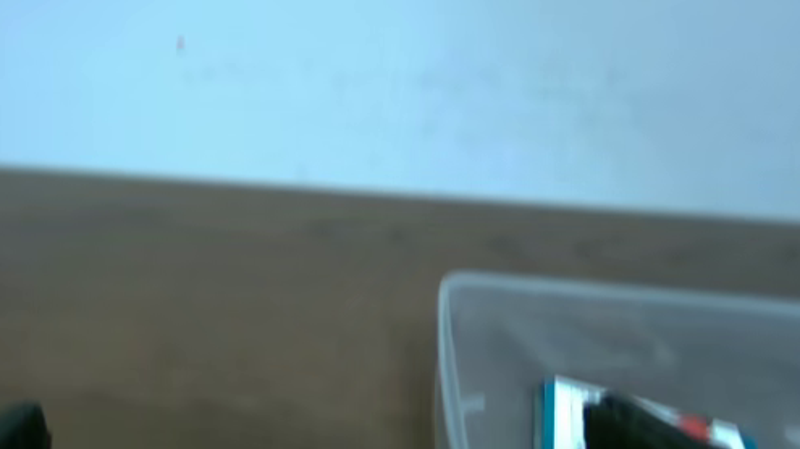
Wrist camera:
[request] Is the container near (736, 357) less than 30 inches from where the fingers end? (Y/N)
[reply] Y
